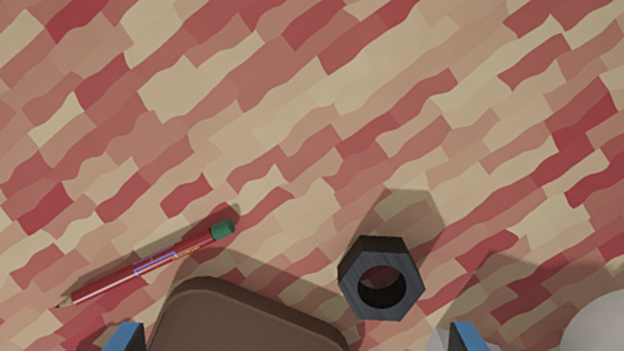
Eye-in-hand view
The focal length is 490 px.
Input: How far does the camera sit from the nut at (383, 297)? A rough figure will do.
Output: 26 centimeters
Input: What's the straight distance from the spot at (607, 199) over to the pen at (149, 263)? A rough figure will do.
Output: 24 centimeters
Input: Camera-to-pen at (149, 263) range? A rough figure will do.
Output: 26 centimeters
Input: I'd like to know the distance between the spot at (99, 33) and the nut at (383, 297). A rough figure will do.
Output: 19 centimeters
Input: What's the distance from my viewpoint to the spot at (99, 33)? A rough figure will do.
Output: 23 centimeters
Input: I want to know how far the spot at (571, 201) is from the camera. A rough figure will do.
Output: 25 centimeters
